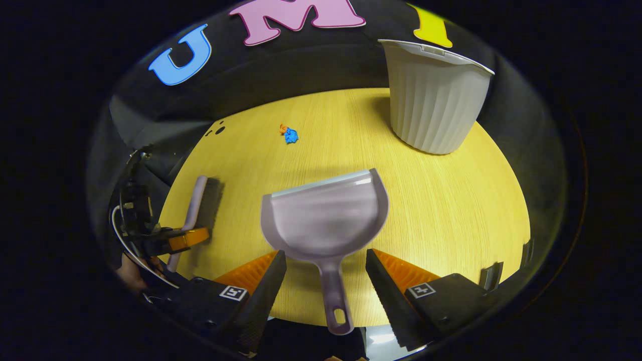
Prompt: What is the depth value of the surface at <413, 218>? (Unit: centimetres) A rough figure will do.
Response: It's about 22 cm away.

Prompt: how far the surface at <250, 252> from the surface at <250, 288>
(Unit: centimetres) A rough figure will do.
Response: roughly 20 cm

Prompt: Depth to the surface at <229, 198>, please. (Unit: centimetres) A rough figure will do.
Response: 32 cm from the camera.

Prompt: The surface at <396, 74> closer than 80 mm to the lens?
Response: Nope

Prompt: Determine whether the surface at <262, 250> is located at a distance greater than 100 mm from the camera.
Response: Yep

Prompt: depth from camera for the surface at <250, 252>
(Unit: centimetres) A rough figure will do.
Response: Its depth is about 24 cm.

